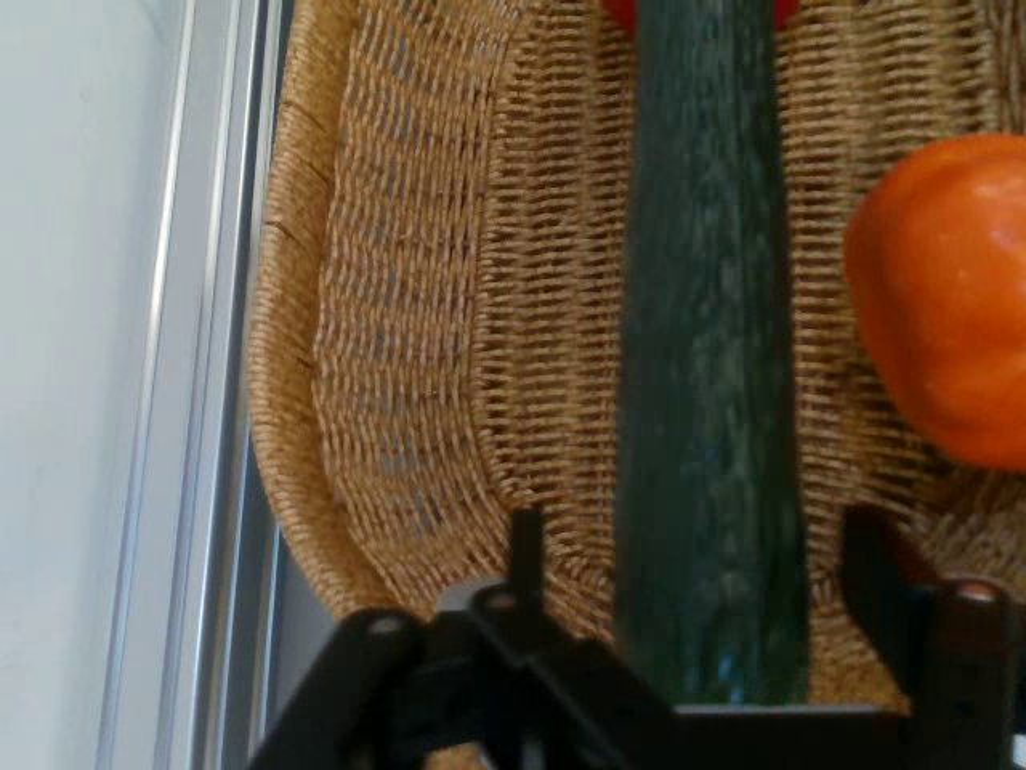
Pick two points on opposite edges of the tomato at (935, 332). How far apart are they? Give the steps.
Real span ≈ 7.5 cm
Edges: (935, 143), (935, 446)
Apparent span = 446 - 143 = 303 px
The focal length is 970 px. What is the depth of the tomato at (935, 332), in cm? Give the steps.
Depth = focal length * real span / apparent span = 970 * 7.5 / 303 = 24.0 cm
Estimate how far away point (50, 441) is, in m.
0.446
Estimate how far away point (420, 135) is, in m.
0.379
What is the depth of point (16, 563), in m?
0.427
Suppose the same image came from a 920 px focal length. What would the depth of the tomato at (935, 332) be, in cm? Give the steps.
Depth = focal length * real span / apparent span = 920 * 7.5 / 303 = 22.8 cm
